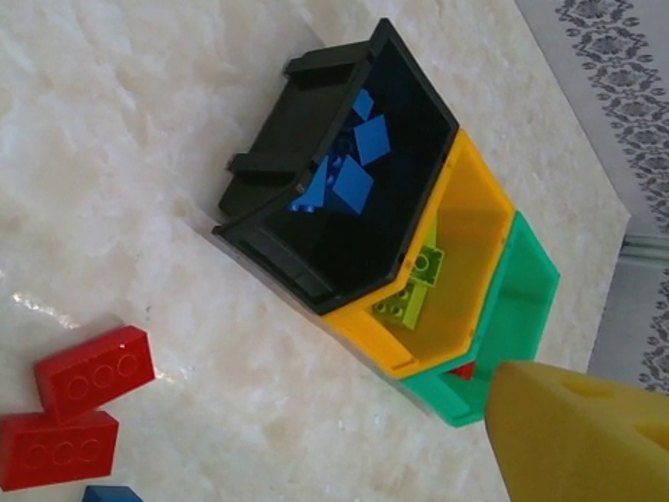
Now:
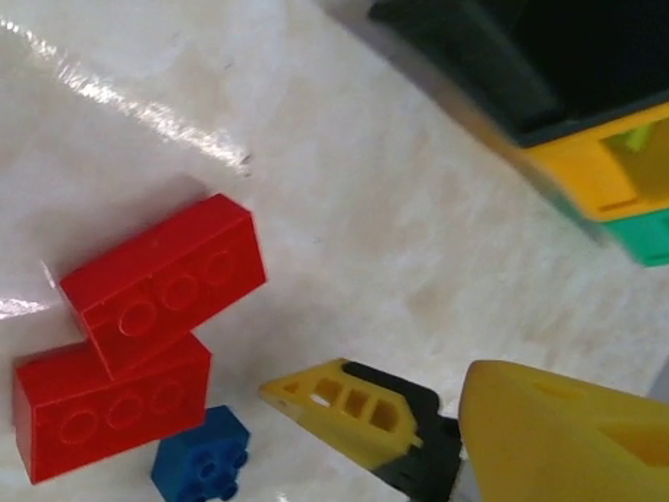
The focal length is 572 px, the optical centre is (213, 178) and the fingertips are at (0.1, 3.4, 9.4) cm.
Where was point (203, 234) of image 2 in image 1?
[117, 342]
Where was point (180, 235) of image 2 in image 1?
[105, 343]
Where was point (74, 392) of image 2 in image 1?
[34, 429]
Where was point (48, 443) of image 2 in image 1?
[15, 463]
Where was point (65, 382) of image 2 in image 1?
[29, 425]
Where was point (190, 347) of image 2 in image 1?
[106, 417]
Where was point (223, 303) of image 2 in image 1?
[128, 387]
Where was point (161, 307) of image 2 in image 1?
[91, 384]
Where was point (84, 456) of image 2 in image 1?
[38, 479]
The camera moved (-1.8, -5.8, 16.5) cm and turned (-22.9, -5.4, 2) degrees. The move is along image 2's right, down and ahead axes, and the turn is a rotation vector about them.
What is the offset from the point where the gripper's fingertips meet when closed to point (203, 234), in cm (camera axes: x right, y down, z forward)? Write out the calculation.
Same point in image 1: (117, 342)
Lens distortion: small
With the camera's turn undone = (117, 342) rotated by (22.9, 5.4, -2) degrees = (176, 110)
Parallax in y = 110 − 234 = -124 px
Pixels from centre = 110 − 178 = -68 px
Depth = (focal length × move down − pixels from centre × move ahead) / parallax = (572 × (-5.8) − (-68) × 16.5) / (-124) = (-3317.6 − (-1122)) / (-124) = -2195.6 / (-124) = 17.7 cm
Right of the camera = (x − centre x) × depth / focal length = (203 − 213) × 17.7 / 572 = -0.3 cm
Down from the camera = (y − centre y) × depth / focal length = (234 − 178) × 17.7 / 572 = 1.7 cm
Offset = (right, down, depth) − fingertips = (-0.3, 1.7, 17.7) − (0.1, 3.4, 9.4) = (-0.4, -1.7, 8.3) cm
Is that point where the fingertips would close? no
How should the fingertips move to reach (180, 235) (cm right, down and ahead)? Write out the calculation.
Same point in image 1: (105, 343)
Lens distortion: small
With the camera's turn undone = (105, 343) rotated by (22.9, 5.4, -2) degrees = (165, 112)
Parallax in y = 112 − 235 = -123 px
Pixels from centre = 112 − 178 = -66 px
Depth = (focal length × move down − pixels from centre × move ahead) / parallax = (572 × (-5.8) − (-66) × 16.5) / (-123) = (-3317.6 − (-1089)) / (-123) = -2228.6 / (-123) = 18.1 cm
Right of the camera = (x − centre x) × depth / focal length = (180 − 213) × 18.1 / 572 = -1.0 cm
Down from the camera = (y − centre y) × depth / focal length = (235 − 178) × 18.1 / 572 = 1.8 cm
Offset = (right, down, depth) − fingertips = (-1.0, 1.8, 18.1) − (0.1, 3.4, 9.4) = (-1.1, -1.6, 8.7) cm
Is that point where the fingertips would close? no
